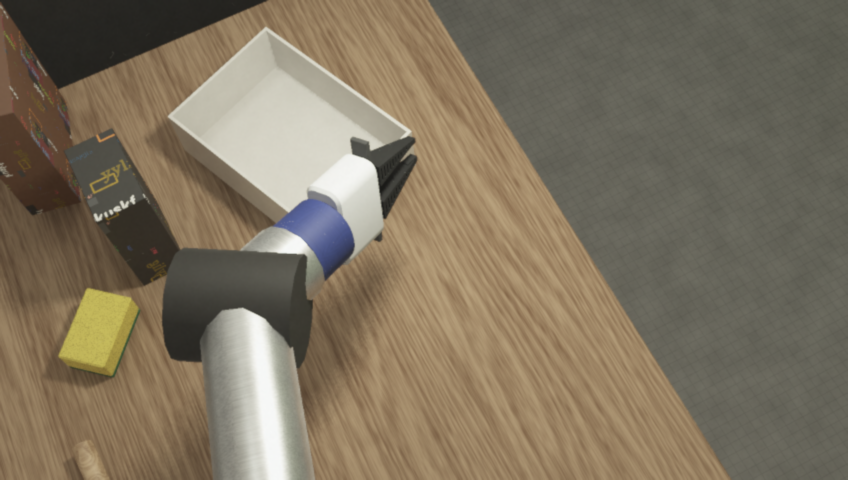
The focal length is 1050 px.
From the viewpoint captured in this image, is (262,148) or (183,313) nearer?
(183,313)

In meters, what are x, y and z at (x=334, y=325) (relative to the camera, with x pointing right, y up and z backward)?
(-0.107, -0.102, -1.245)

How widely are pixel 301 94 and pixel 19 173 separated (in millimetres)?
367

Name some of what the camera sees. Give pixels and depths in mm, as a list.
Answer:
- sponge (99, 333): 1216 mm
- box (123, 205): 1130 mm

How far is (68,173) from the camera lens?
131.4 centimetres

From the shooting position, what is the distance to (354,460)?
1173 millimetres

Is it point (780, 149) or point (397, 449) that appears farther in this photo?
point (780, 149)

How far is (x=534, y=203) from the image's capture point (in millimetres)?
1300

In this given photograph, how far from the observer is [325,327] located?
4.083 feet

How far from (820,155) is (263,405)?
172.7 centimetres

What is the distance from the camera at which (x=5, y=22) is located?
1.216m

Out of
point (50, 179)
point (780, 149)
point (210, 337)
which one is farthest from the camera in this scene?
point (780, 149)

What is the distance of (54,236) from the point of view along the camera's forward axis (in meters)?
1.320

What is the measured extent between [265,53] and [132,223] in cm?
32.9

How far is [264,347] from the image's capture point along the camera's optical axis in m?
0.840

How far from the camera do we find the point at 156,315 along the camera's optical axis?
1264 millimetres

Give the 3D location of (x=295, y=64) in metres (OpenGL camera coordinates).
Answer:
(-0.167, 0.228, -1.357)

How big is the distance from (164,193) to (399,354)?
1.237 feet
